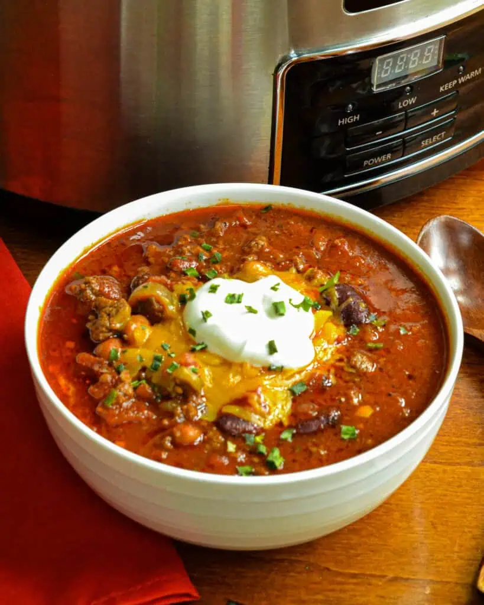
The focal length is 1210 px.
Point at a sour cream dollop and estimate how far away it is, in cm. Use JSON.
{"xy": [252, 326], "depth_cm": 44.4}
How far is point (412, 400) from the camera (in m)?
0.437
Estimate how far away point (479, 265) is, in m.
0.550
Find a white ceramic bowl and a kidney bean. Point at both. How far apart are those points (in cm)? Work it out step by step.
White ceramic bowl: pixel (240, 495), depth ≈ 38.6 cm
Kidney bean: pixel (319, 422), depth ≈ 42.5 cm
Difference in the image plane ≈ 3.4 cm
Depth difference = 42.5 − 38.6 = 3.9 cm
Straight-line distance = √(difference in the image plane² + depth difference²) = √(3.4² + 3.9²) = 5.2 cm
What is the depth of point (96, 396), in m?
0.435
